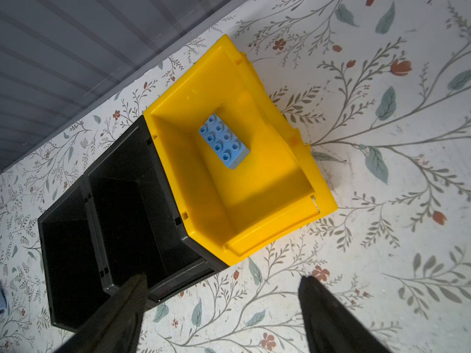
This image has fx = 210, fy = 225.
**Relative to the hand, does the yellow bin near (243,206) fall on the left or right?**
right

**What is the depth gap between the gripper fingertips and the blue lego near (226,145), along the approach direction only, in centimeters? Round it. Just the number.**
17

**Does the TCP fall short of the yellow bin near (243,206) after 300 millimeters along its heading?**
No

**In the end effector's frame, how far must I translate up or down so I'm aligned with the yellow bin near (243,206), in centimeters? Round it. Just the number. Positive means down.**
6

